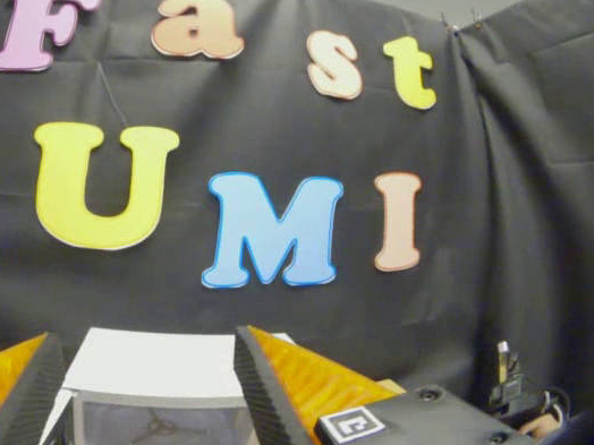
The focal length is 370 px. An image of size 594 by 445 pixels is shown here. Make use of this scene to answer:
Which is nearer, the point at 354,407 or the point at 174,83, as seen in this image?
the point at 354,407

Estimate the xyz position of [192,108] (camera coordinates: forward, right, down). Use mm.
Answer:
(830, -250, -323)

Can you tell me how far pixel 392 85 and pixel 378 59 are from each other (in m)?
0.11

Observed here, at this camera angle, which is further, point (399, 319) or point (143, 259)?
point (399, 319)

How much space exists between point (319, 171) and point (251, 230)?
0.26 meters

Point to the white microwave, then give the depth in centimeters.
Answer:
(159, 365), 54.8 centimeters

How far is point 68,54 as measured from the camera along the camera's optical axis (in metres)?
0.70

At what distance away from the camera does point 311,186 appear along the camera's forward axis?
0.95m

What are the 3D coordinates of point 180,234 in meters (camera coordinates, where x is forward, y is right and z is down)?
(0.802, -0.264, 0.035)

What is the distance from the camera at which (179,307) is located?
0.80 metres

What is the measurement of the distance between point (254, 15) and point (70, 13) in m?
0.55

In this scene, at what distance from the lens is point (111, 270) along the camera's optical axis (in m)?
0.73

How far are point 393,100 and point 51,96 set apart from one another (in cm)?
101.3

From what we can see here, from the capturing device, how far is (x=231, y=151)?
872mm

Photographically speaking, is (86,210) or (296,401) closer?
(296,401)

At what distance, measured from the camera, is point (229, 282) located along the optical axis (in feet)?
2.80

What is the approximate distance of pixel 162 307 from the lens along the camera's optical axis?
77.9 cm

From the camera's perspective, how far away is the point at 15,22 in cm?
62.0
